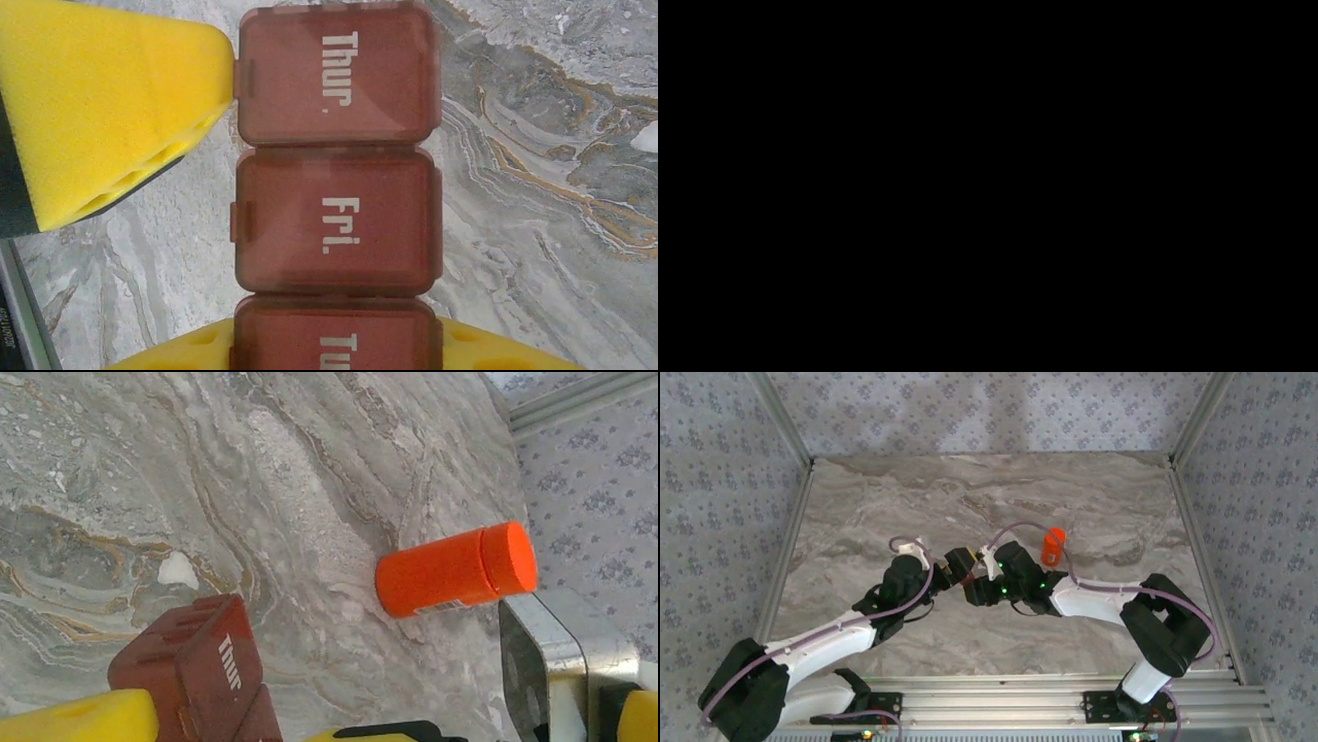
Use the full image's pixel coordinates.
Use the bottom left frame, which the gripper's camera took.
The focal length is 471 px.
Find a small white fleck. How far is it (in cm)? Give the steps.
Position in the image: (176, 569)
Opposite edges: (160, 566), (193, 572)
Size in pixels = √((193 - 160)² + (572 - 566)²) = 34 px
Real size ≈ 1.6 cm
Distance from the camera = focal length · real size / size in pixels = 471 · 1.6 / 34 = 22.2 cm
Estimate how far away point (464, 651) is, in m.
0.454
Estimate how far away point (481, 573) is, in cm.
31.2
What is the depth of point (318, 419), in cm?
35.4
